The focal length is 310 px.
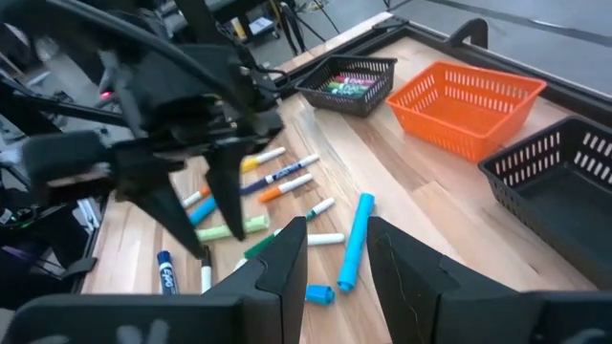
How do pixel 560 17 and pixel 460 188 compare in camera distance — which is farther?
pixel 560 17

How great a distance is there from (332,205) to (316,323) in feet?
0.491

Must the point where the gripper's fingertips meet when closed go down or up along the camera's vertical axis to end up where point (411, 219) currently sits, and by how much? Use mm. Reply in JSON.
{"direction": "down", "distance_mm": 34}

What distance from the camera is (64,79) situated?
145.43 inches

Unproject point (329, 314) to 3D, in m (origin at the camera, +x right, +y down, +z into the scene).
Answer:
(0.023, 0.144, 0.314)

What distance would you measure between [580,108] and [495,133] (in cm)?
12.8

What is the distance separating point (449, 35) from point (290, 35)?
109.1cm

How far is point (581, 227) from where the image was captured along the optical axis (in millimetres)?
284

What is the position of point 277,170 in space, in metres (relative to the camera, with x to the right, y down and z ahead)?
(-0.048, -0.005, 0.506)

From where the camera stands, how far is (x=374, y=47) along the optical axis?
664 mm

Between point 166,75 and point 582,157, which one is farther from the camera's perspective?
point 582,157

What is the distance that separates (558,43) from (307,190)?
6.999ft

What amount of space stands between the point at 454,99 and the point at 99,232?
0.649 m

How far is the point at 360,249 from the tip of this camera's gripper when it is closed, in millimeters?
247

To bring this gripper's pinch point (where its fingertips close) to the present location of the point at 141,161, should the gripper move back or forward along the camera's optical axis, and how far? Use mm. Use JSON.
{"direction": "forward", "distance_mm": 93}

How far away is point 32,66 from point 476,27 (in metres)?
5.111

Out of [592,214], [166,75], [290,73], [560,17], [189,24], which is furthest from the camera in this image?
[560,17]

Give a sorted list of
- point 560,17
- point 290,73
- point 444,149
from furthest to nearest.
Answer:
point 560,17 > point 290,73 > point 444,149

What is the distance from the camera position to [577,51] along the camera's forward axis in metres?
1.688

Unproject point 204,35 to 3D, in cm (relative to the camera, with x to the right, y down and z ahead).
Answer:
(-18.2, -24.3, 54.3)

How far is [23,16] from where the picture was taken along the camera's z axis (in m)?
0.171

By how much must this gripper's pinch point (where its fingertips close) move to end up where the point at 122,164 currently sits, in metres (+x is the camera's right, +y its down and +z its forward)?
(-0.127, -0.024, 0.085)

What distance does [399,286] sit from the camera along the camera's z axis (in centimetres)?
7.7

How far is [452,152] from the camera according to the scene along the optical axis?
39.6 centimetres

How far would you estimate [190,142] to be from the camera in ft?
0.771

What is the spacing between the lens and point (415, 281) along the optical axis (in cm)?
6.8
